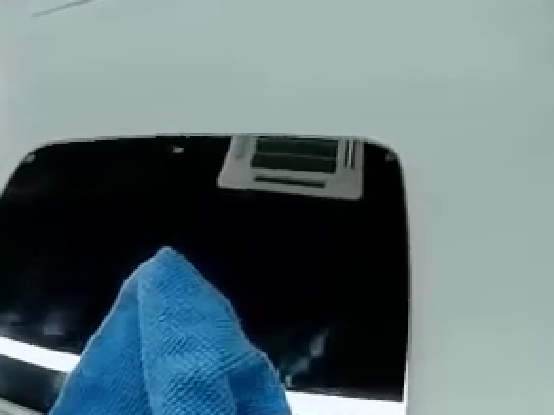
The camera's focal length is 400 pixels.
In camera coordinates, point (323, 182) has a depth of 19.2 centimetres.
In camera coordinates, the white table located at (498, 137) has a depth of 22.3 centimetres.
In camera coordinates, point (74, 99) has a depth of 27.9 centimetres.
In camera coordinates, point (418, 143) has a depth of 21.8 centimetres.
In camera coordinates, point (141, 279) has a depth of 13.0 centimetres.
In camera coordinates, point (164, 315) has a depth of 11.7 centimetres.
